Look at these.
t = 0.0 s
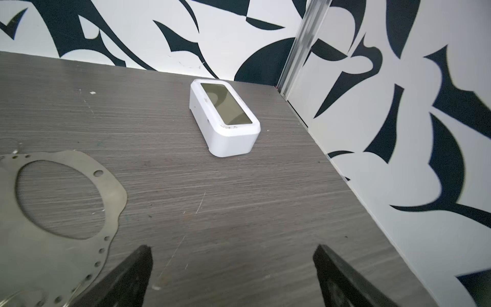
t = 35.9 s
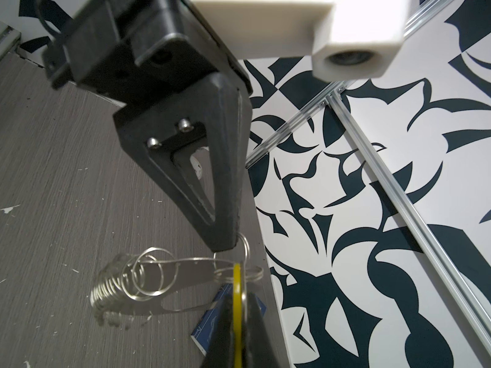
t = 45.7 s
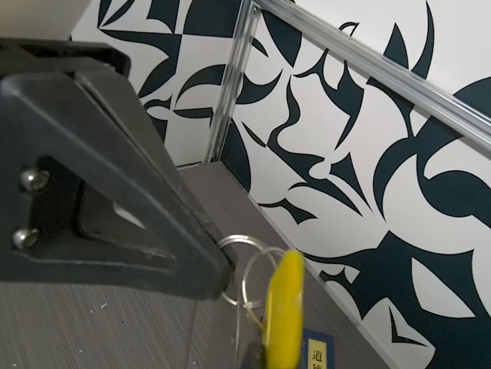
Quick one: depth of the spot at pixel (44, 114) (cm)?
9.9 centimeters
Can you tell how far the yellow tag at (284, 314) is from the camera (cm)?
7.1 centimeters
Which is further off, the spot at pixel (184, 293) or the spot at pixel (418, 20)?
The spot at pixel (418, 20)
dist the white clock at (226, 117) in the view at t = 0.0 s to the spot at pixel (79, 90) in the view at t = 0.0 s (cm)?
25.1 centimeters
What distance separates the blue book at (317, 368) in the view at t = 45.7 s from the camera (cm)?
55.4 centimeters
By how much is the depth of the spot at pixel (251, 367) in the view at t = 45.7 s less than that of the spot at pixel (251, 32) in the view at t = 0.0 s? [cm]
33.6 centimeters
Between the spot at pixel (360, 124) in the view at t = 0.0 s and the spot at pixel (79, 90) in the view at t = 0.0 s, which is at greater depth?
The spot at pixel (360, 124) in the view at t = 0.0 s
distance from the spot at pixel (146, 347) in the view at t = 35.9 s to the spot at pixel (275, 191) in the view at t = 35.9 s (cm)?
57.2 centimeters
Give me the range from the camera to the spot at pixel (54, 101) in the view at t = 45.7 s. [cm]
10.3 centimeters
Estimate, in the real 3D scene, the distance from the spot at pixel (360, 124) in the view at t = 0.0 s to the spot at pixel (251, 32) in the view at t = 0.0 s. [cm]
31.5 centimeters
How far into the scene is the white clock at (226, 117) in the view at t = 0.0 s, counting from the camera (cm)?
24.8 centimeters
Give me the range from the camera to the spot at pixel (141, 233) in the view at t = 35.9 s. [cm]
42.6 centimeters
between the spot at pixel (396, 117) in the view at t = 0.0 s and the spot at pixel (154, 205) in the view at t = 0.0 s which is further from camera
The spot at pixel (396, 117) in the view at t = 0.0 s
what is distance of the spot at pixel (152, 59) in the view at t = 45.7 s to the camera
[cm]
70.3 centimeters
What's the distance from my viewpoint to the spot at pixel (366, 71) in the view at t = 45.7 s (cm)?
54.0 centimeters
